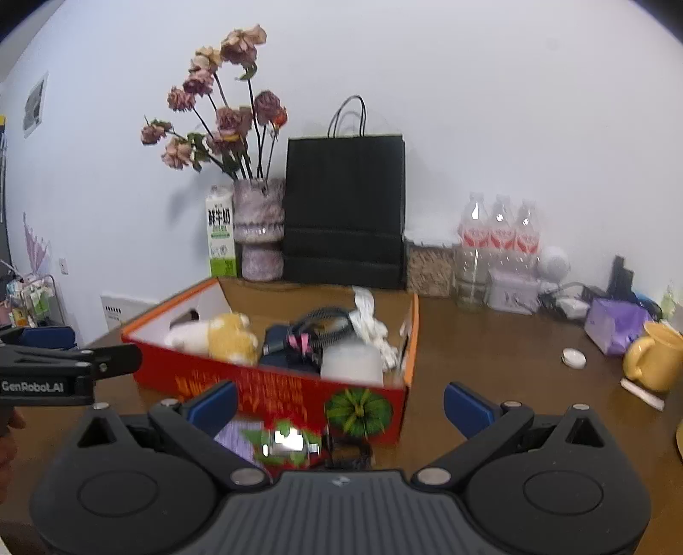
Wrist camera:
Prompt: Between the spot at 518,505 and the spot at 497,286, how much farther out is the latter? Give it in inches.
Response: It's 20.8 inches farther away.

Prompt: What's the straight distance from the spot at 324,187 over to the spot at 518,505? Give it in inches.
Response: Looks like 25.4 inches.

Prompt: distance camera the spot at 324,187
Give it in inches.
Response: I'd say 24.3 inches.

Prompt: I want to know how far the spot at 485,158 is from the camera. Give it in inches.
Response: Close to 23.6 inches.

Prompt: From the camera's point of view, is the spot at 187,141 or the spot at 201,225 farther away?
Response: It would be the spot at 201,225.

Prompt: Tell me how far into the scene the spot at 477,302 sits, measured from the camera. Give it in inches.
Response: Estimated at 22.9 inches.

